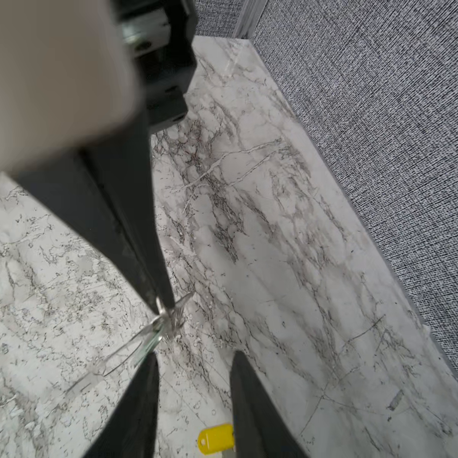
<question>Is it an upward or downward move in the gripper's image to point at the yellow tag at pixel (215, 436)? Answer in a sentence.</question>
<answer>Shift down.</answer>
<question>How far does the yellow tag at pixel (215, 436) lie from the point of view of this shot, in cm? Answer in a sentence.</question>
<answer>It's about 30.5 cm away.</answer>
<question>In this wrist-cam shot, is the yellow tag at pixel (215, 436) on the left or the right side of the fingers? Answer in a sentence.</question>
<answer>I'm going with right.</answer>
